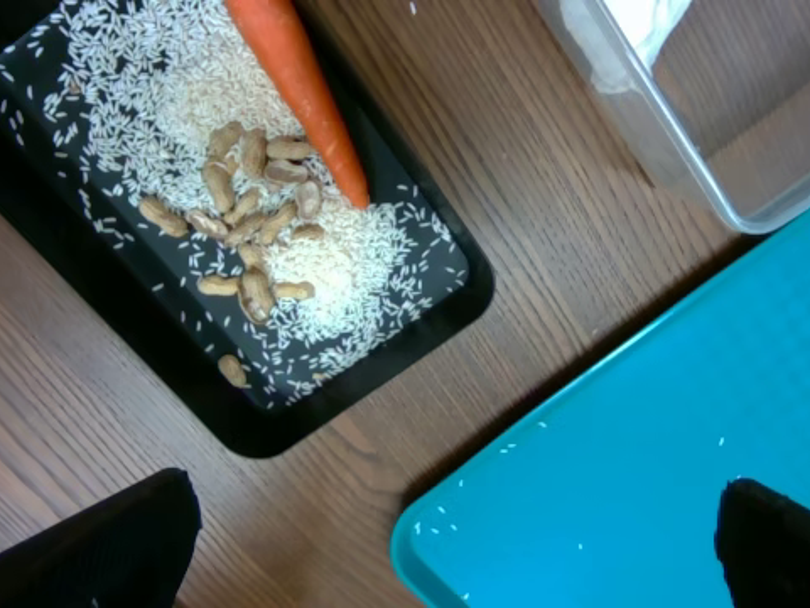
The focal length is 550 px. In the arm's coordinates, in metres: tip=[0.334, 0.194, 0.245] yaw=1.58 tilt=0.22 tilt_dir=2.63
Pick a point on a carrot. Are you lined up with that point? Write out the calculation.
Carrot: at (257, 27)
Going straight down, the gripper lands at: (411, 253)
Gap right in the picture ≈ -0.076 m
Gap up in the picture ≈ 0.119 m
Picture right, in the arm's axes = (cos(yaw), sin(yaw)) = (cos(1.58), sin(1.58)) = (-0.009, 1.000)
Picture up, in the arm's axes = (-sin(yaw), cos(yaw)) = (-1.000, -0.009)
Move = gap right · picture right + gap up · picture up = -0.076 · (-0.009, 1.000) + 0.119 · (-1.000, -0.009) = (-0.118, -0.077) m
New position = tip + move = (0.334, 0.194) + (-0.118, -0.077) = (0.216, 0.117) m
Distance to move = √((-0.118)² + (-0.077)²) = 0.141 m
Lined up (within 0.02 m)? 0.141 ≥ 0.02, so no
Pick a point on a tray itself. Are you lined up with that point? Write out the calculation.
Tray itself: at (804, 382)
Going straight down, the gripper lands at: (411, 253)
Gap right in the picture ≈ 0.277 m
Gap up in the picture ≈ -0.094 m
Picture right, in the arm's axes = (cos(yaw), sin(yaw)) = (cos(1.58), sin(1.58)) = (-0.009, 1.000)
Picture up, in the arm's axes = (-sin(yaw), cos(yaw)) = (-1.000, -0.009)
Move = gap right · picture right + gap up · picture up = 0.277 · (-0.009, 1.000) + (-0.094) · (-1.000, -0.009) = (0.092, 0.278) m
New position = tip + move = (0.334, 0.194) + (0.092, 0.278) = (0.426, 0.472) m
Distance to move = √(0.092² + 0.278²) = 0.293 m
Lined up (within 0.02 m)? 0.293 ≥ 0.02, so no
